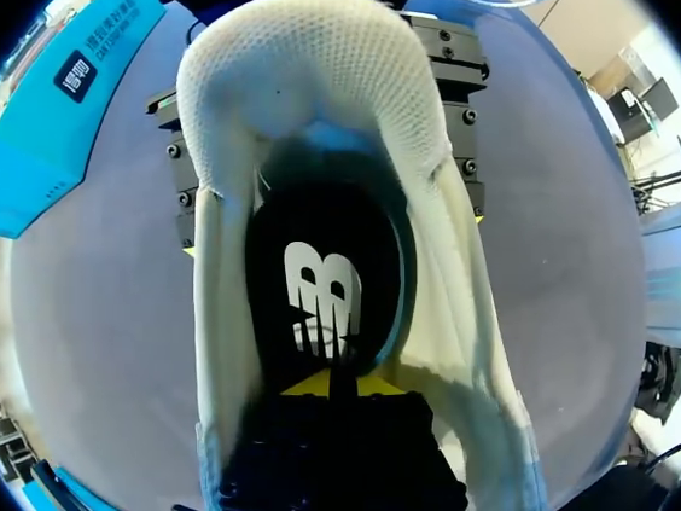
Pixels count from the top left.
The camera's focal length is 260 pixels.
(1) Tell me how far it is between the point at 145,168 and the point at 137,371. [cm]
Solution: 15.4 centimeters
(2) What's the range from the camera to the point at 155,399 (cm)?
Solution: 12.6 centimeters
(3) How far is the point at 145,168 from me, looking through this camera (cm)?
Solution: 14.9 centimeters
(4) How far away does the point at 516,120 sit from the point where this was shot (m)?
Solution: 0.157 meters
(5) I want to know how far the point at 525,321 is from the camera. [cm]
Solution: 13.5 centimeters
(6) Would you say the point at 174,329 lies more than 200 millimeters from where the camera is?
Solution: No
